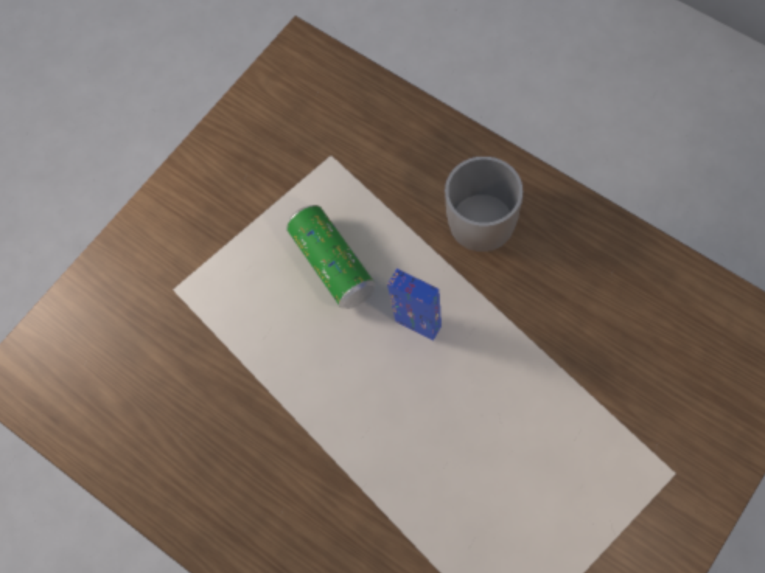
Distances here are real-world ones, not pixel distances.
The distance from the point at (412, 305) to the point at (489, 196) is 232 millimeters.
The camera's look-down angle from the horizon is 68°.
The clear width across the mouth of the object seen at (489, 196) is 86 millimeters.
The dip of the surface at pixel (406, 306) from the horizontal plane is 90°.
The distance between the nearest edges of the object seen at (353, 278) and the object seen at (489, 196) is 119 millimeters.
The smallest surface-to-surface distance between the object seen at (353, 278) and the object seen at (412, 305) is 39 millimeters.
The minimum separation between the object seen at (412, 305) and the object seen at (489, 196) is 105 millimeters.
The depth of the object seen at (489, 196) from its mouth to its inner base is 83 millimeters.
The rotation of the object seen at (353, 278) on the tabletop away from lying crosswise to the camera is 57°.
